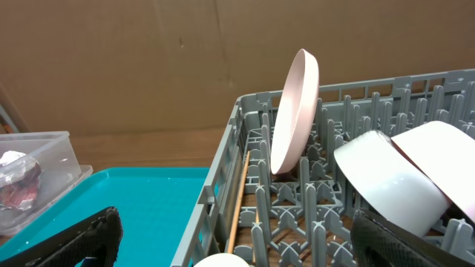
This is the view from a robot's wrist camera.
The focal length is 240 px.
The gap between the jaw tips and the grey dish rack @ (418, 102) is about 44.7 centimetres.
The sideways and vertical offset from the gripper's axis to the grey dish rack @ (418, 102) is 30.8 centimetres right and 5.1 centimetres down.
